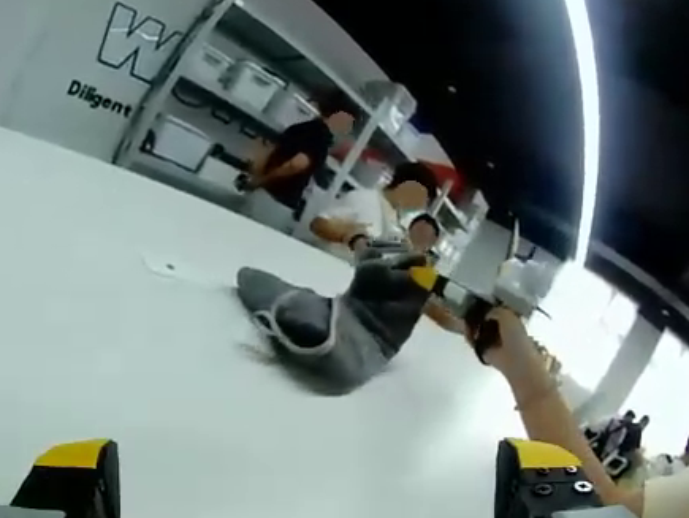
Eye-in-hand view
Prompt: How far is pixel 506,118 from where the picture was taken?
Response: Roughly 3.23 meters from the viewpoint.

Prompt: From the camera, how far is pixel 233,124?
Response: 2.49 meters from the camera.

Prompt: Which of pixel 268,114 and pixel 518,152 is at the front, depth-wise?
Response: Pixel 268,114 is closest.

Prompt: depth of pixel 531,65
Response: I'd say 2.26 meters.

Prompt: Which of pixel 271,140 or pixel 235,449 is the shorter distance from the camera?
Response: Pixel 235,449 is nearer the lens.

